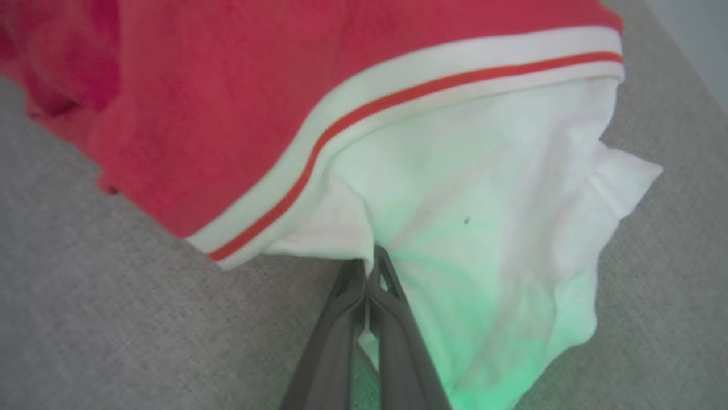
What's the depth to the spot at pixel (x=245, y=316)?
3.5 inches
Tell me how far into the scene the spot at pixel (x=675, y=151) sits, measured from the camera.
5.5 inches
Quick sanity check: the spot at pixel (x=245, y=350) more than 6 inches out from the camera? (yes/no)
No
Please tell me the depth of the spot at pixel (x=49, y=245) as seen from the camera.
3.2 inches
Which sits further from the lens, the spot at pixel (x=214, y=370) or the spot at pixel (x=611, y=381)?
The spot at pixel (x=611, y=381)
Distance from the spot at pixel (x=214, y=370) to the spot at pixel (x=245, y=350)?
0.4 inches
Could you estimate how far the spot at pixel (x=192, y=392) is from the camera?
3.4 inches
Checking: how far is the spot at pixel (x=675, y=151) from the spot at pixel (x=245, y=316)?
8.6 inches
